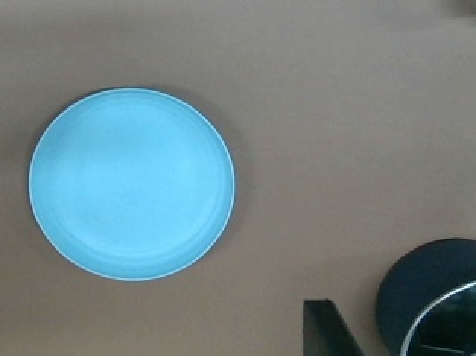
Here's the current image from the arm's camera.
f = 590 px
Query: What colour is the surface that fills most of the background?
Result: The surface is a plain greyish brown.
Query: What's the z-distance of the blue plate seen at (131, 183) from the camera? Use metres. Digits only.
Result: 0.594
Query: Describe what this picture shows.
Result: A round, light blue plate lies on a plain surface, with dark objects partly in view at the lower right.
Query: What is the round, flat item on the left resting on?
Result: The plate is resting on a flat, plain surface.
